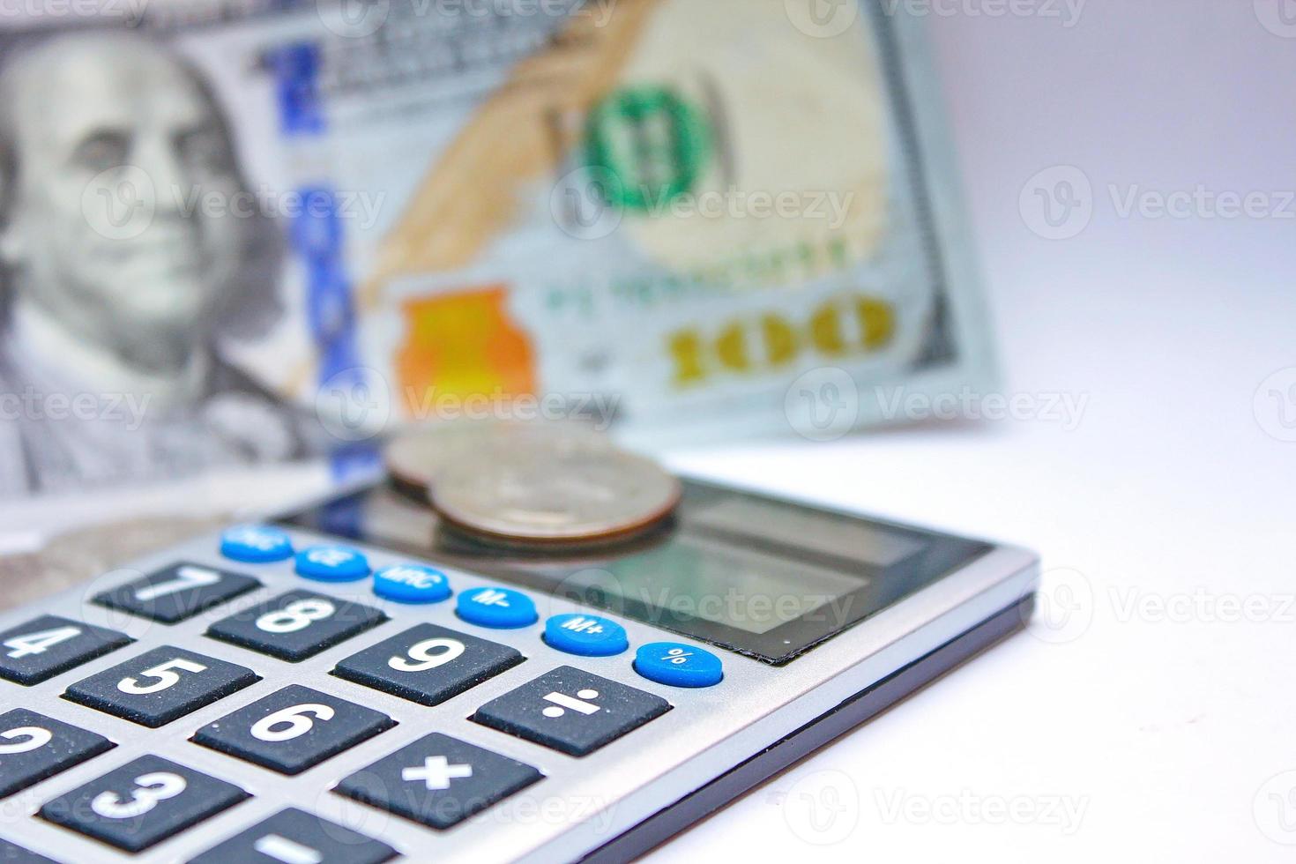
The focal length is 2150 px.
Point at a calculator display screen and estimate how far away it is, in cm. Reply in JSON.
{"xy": [694, 563], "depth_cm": 22.1}
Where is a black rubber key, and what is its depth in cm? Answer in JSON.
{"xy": [141, 802], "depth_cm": 17.3}
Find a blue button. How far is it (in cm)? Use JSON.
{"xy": [678, 665], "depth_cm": 19.2}
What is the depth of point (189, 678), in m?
0.193
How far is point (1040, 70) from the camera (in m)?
0.298
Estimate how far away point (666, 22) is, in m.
0.292
